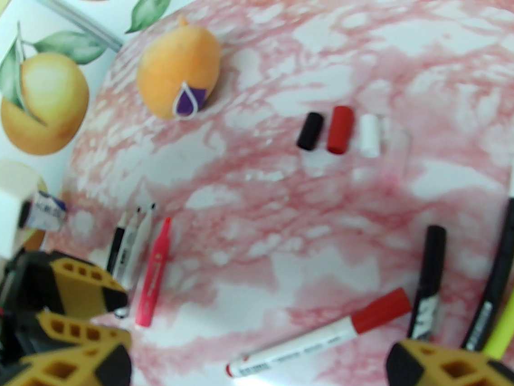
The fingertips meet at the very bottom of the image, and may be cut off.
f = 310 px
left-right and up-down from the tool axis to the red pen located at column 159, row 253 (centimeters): left: 10 and down: 8
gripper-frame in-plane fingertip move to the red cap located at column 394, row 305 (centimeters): right: 8 and down: 4
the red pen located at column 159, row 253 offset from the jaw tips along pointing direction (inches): 7
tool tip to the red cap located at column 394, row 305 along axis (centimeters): 6
